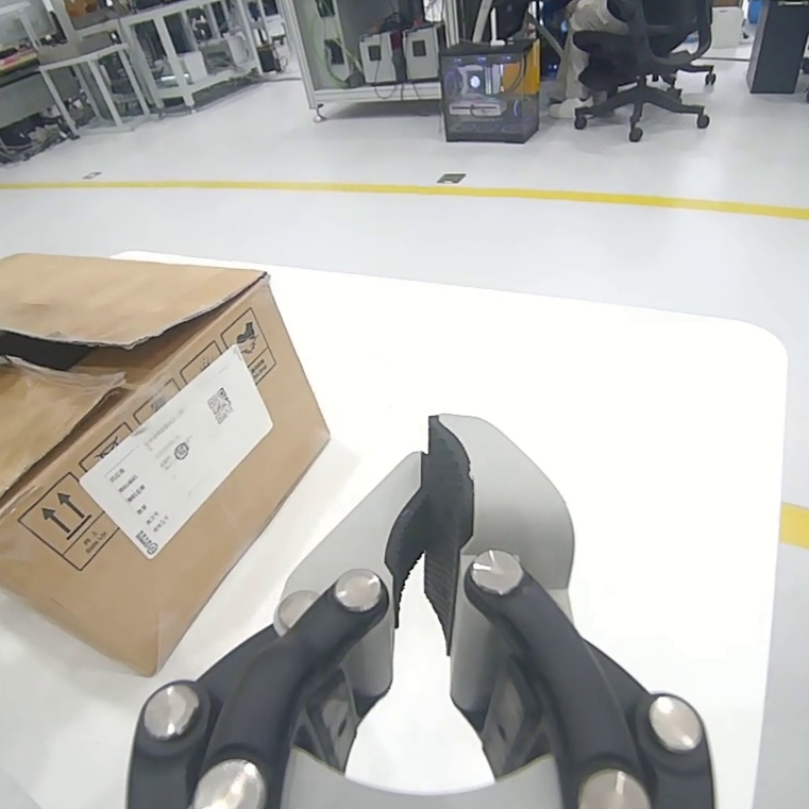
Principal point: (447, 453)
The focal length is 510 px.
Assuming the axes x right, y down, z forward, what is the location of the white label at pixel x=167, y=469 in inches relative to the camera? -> (-6.6, 0.3, 12.5)
